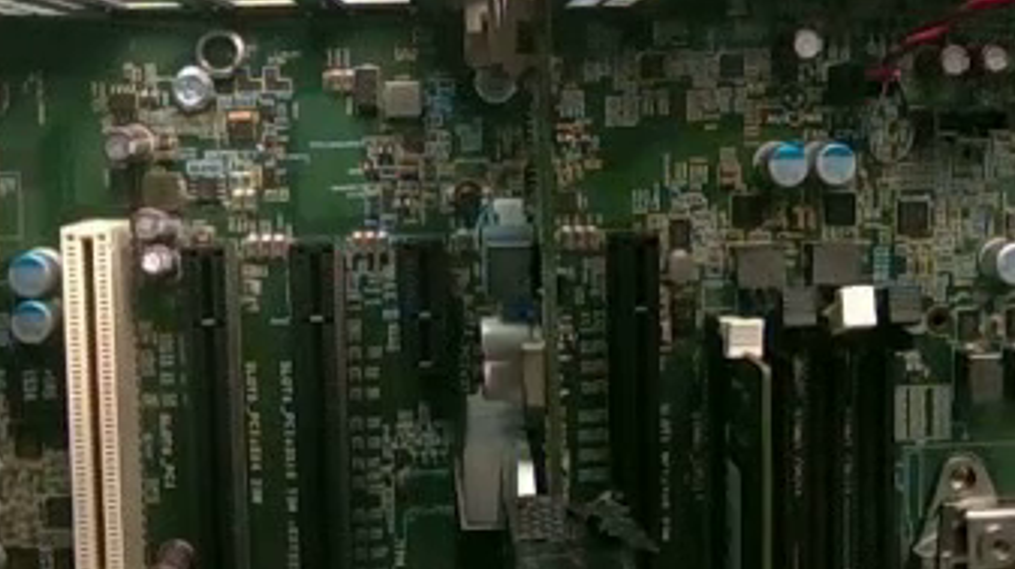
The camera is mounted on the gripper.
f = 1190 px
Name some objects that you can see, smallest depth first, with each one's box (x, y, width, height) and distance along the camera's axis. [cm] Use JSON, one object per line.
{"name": "blue silver capacitor", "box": [6, 247, 57, 54], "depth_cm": 22.4}
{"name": "blue silver capacitor", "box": [9, 298, 51, 48], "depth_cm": 22.4}
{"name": "blue silver capacitor", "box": [813, 141, 45, 46], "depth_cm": 23.0}
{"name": "black RAM slot", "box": [395, 235, 66, 183], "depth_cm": 23.2}
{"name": "black RAM slot", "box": [605, 232, 64, 313], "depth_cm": 23.2}

